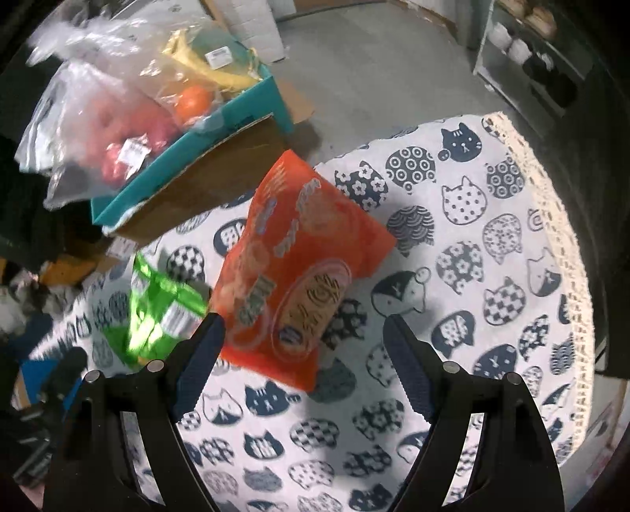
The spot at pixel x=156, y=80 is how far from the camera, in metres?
0.203 metres
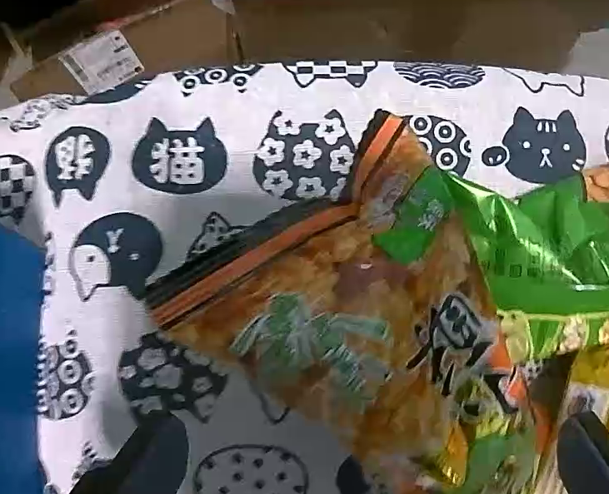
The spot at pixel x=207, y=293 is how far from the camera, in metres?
0.110 metres
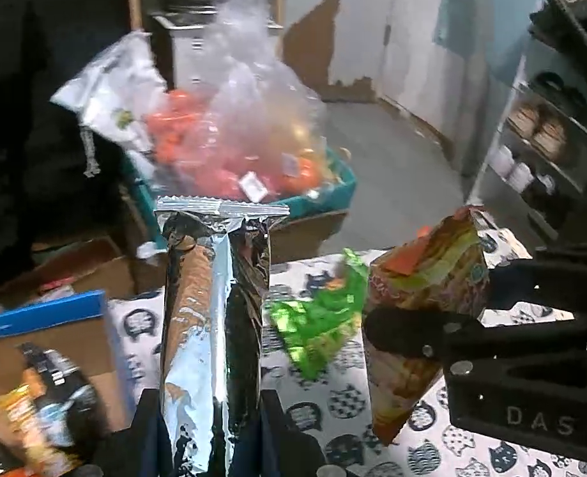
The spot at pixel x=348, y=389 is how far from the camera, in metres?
0.371 metres
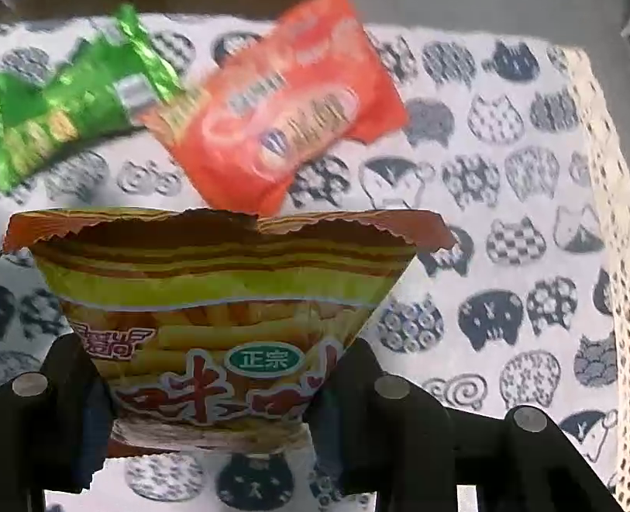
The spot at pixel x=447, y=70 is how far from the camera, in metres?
0.310 metres
